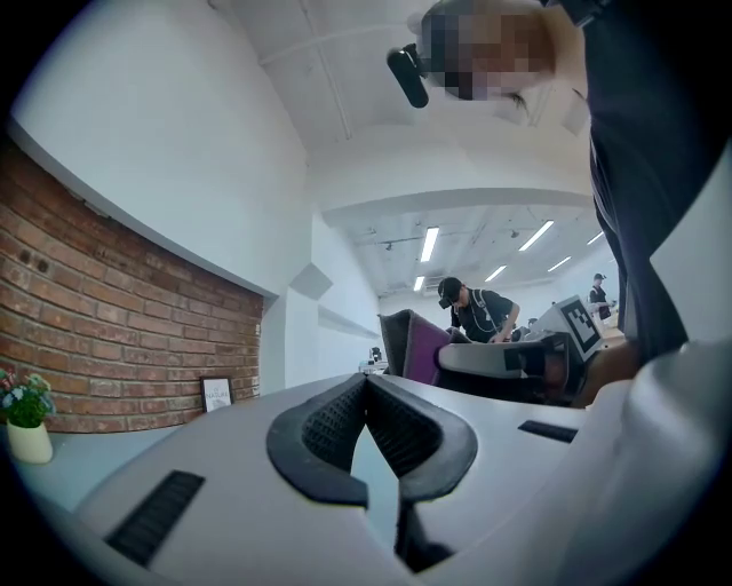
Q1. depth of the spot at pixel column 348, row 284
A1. 2.63 m.

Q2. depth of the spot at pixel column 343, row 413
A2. 0.08 m.

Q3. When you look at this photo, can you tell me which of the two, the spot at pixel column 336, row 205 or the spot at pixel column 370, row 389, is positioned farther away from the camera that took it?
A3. The spot at pixel column 336, row 205.

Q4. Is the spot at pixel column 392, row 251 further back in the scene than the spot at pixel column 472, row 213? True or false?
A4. True.

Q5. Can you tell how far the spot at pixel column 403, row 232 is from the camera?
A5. 3.24 m.

